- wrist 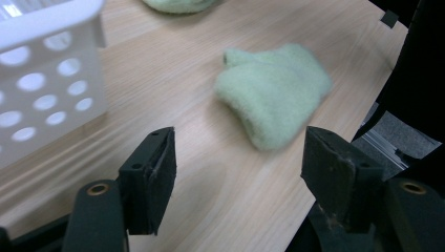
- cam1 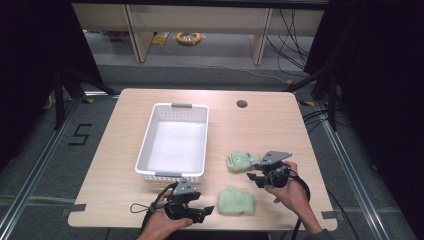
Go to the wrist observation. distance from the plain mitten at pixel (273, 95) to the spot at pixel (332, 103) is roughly 8.8 cm
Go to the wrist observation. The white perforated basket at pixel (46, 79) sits 9.5 cm from the camera.
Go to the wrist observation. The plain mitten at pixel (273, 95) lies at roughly 15.9 cm from the camera.
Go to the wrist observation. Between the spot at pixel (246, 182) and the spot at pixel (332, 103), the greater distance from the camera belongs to the spot at pixel (332, 103).
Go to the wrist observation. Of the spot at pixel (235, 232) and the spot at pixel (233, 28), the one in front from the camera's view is the spot at pixel (235, 232).
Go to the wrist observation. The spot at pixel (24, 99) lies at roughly 9.5 cm from the camera.
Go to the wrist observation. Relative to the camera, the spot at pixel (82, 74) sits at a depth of 10.8 cm.
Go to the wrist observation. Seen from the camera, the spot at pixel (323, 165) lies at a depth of 8.3 cm.
